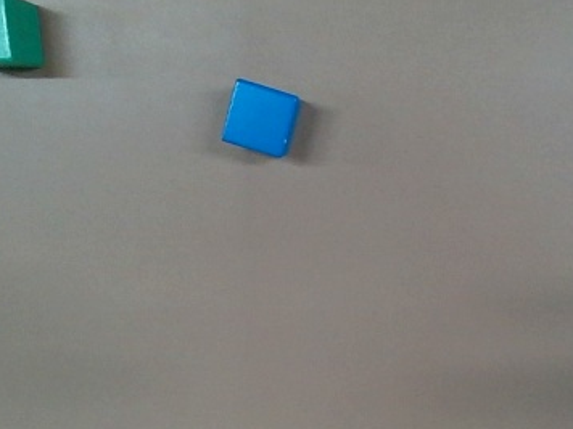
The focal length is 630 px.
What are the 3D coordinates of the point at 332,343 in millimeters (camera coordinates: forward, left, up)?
(557, -42, -117)

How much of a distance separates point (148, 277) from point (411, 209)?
0.791 feet

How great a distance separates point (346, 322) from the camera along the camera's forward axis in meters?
0.55

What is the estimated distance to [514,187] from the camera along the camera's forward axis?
1.720 ft

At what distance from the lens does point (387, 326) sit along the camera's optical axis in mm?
550

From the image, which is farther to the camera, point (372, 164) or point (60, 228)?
point (60, 228)

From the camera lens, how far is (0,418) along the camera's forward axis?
60.3 cm

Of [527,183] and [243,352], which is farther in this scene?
[243,352]

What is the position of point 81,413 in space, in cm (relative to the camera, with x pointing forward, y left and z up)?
(59.4, 19.4, -19.0)

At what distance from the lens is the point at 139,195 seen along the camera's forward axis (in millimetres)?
564

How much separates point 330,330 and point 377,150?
0.541 feet

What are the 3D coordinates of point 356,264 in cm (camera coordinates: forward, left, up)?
(54.7, -6.2, -4.4)

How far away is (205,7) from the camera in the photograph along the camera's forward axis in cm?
54.0

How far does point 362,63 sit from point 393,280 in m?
0.19

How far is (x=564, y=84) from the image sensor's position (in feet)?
1.68

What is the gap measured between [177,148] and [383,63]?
18.9cm

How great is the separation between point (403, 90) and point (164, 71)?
20.0 centimetres

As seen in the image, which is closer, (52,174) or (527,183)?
(527,183)

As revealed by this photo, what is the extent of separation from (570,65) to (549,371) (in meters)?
0.27

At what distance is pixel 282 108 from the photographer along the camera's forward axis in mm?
496

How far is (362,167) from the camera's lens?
538mm
